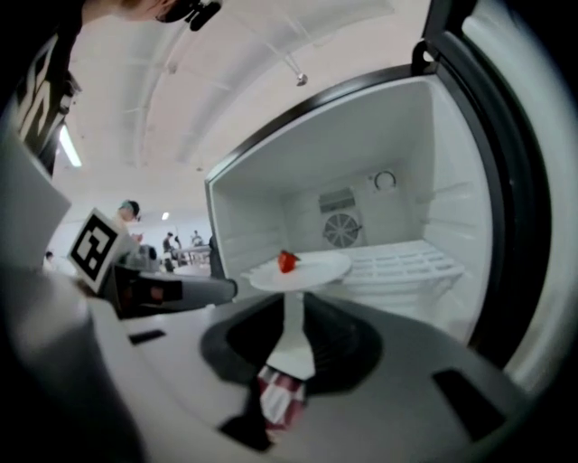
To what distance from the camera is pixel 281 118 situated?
0.451 feet

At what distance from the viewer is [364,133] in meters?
0.15

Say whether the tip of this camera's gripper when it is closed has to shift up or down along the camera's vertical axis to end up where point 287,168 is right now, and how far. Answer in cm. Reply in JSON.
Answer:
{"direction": "up", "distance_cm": 16.3}

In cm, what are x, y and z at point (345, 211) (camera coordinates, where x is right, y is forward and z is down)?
(12.6, 30.8, -4.2)

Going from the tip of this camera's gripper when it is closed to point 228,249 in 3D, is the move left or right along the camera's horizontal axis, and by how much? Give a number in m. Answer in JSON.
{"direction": "left", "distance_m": 0.121}

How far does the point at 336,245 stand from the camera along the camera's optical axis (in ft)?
1.06

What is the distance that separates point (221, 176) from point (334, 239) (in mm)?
279

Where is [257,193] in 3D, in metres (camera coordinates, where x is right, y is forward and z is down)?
(-0.087, 0.332, -0.091)

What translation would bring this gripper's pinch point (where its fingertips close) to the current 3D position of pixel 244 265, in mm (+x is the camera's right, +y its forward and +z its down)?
(-96, 173, 26)

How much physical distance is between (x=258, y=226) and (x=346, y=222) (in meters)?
0.21

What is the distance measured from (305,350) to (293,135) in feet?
1.33

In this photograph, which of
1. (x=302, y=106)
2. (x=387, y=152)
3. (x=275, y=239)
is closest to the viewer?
(x=302, y=106)

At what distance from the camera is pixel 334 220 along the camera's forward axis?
32.1 centimetres

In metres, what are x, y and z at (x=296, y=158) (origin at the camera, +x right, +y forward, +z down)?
(0.007, 0.206, -0.114)

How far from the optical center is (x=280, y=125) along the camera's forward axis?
14.1 cm

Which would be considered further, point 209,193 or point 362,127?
point 209,193

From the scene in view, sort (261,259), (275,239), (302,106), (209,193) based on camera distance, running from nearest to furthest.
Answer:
1. (302,106)
2. (209,193)
3. (261,259)
4. (275,239)

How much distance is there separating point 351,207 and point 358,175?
0.245 feet

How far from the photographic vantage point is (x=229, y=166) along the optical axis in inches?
7.84

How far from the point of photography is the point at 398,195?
9.54 inches

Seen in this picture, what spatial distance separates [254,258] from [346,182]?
279 mm

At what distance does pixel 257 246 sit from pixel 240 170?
0.18m

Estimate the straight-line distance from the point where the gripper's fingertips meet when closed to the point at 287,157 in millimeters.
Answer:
189

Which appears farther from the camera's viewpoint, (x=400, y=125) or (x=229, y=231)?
(x=229, y=231)

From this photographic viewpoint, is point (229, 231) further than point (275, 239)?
No

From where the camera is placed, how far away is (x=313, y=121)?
0.13 metres

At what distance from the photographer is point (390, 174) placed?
244mm
